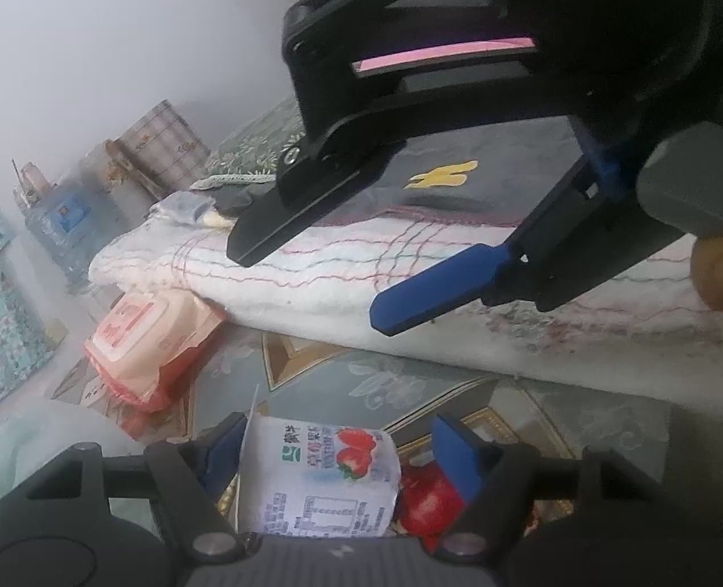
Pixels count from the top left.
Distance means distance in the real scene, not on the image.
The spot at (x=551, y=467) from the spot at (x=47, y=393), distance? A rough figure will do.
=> ~72 inches
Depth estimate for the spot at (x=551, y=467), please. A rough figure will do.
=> Close to 3 inches.
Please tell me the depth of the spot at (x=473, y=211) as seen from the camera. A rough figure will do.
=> 10 inches or so.
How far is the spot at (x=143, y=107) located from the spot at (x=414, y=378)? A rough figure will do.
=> approx 75 inches
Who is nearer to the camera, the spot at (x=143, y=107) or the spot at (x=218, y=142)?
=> The spot at (x=143, y=107) is closest.
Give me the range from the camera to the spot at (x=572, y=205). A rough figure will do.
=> Depth: 5 inches.
